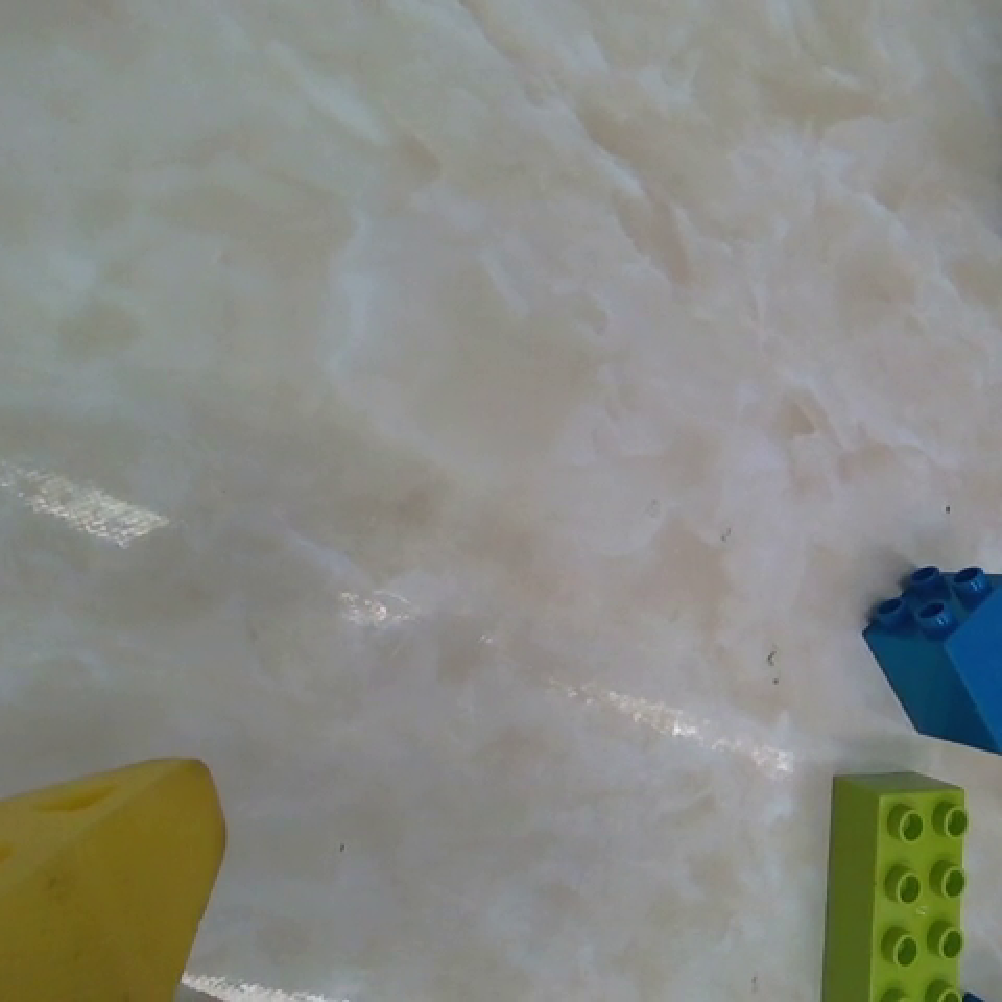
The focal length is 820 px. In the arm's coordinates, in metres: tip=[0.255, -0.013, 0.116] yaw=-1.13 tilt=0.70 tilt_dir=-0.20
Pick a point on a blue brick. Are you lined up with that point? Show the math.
Blue brick: pixel (967, 658)
Where the gripper would land if it went straight down: (419, 693)
Offset right in the image ≈ 0.136 m
Offset up in the image ≈ 0.004 m
Image right, in the arm's axes = (cos(yaw), sin(yaw)) = (cos(-1.13), sin(-1.13)) = (0.427, -0.904)
Image up, in the arm's axes = (-sin(yaw), cos(yaw)) = (0.904, 0.427)
Move = offset right · image right + offset up · image up = 0.136 · (0.427, -0.904) + 0.004 · (0.904, 0.427) = (0.062, -0.121) m
Goal = tip + move = (0.255, -0.013) + (0.062, -0.121) = (0.317, -0.134) m
Length of the move = √(0.062² + (-0.121)²) = 0.136 m
Lined up (within 0.02 m)? 0.136 ≥ 0.02, so no
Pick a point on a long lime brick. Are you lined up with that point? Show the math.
Long lime brick: pixel (896, 888)
Where the gripper would land if it went straight down: (419, 693)
Offset right in the image ≈ 0.120 m
Offset up in the image ≈ -0.055 m
Image right, in the arm's axes = (cos(yaw), sin(yaw)) = (cos(-1.13), sin(-1.13)) = (0.427, -0.904)
Image up, in the arm's axes = (-sin(yaw), cos(yaw)) = (0.904, 0.427)
Move = offset right · image right + offset up · image up = 0.120 · (0.427, -0.904) + (-0.055) · (0.904, 0.427) = (0.002, -0.132) m
Goal = tip + move = (0.255, -0.013) + (0.002, -0.132) = (0.257, -0.145) m
Length of the move = √(0.002² + (-0.132)²) = 0.132 m
Lined up (within 0.02 m)? 0.132 ≥ 0.02, so no
